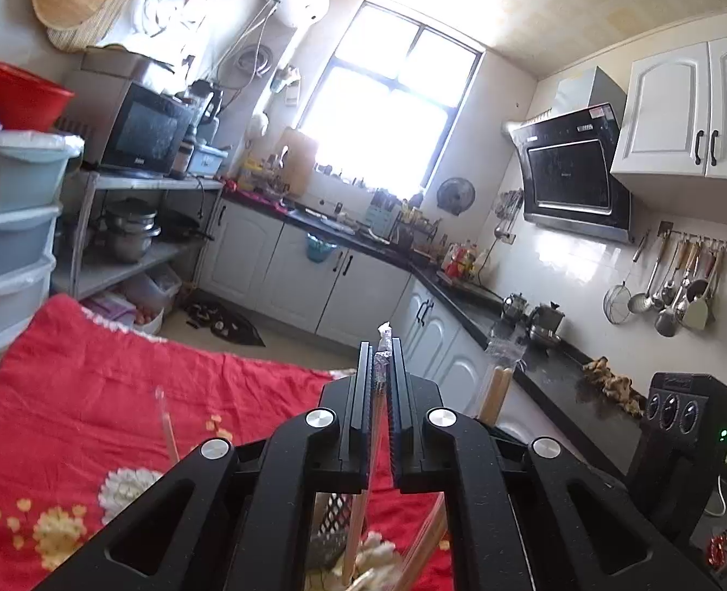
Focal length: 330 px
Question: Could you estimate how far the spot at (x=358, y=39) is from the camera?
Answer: 85.7 inches

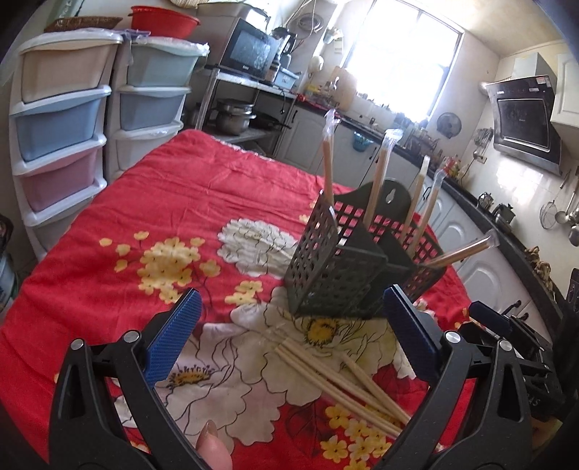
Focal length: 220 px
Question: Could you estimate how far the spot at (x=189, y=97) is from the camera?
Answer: 42.5 inches

